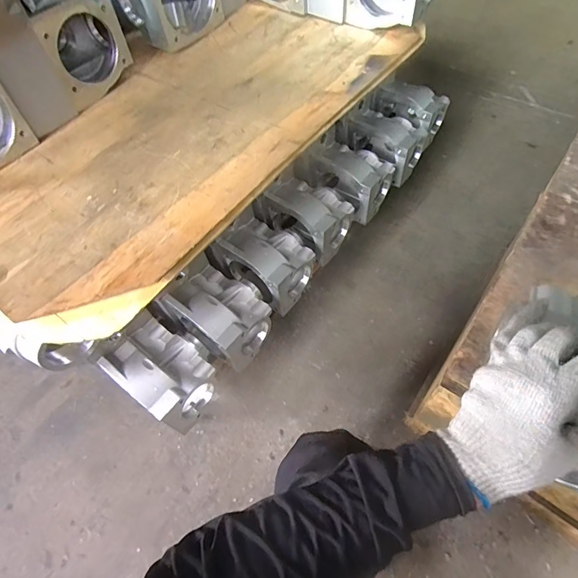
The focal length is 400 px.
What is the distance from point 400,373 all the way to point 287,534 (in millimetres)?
753

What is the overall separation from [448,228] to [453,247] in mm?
71

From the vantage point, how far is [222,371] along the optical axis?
3.389 ft

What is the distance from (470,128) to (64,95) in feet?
4.21

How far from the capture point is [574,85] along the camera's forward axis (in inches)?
59.26

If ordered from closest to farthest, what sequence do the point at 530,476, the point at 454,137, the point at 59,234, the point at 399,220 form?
the point at 530,476, the point at 59,234, the point at 399,220, the point at 454,137

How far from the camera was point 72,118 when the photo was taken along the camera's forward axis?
2.670 ft

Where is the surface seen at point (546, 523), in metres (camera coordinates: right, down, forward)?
(0.531, 0.483, 0.831)

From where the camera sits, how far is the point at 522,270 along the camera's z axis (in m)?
0.56

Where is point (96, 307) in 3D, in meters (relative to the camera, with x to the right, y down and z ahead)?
(-0.289, 0.028, 0.605)

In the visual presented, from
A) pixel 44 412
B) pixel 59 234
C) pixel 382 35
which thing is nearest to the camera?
pixel 59 234

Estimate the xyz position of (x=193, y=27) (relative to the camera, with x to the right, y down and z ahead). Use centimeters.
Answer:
(-22.1, -60.7, 93.7)

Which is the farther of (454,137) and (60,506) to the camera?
(454,137)

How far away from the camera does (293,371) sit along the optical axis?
3.410 ft

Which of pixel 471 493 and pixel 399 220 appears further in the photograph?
pixel 399 220

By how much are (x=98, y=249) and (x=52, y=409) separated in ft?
2.06

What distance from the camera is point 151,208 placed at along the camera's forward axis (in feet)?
2.19

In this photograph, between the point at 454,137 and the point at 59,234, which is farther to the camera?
the point at 454,137

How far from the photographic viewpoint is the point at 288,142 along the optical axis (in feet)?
2.35

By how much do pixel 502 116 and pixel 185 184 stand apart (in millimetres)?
1305

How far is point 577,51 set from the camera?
1633 mm

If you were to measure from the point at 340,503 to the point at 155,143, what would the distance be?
685 millimetres

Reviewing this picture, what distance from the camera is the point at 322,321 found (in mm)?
1107
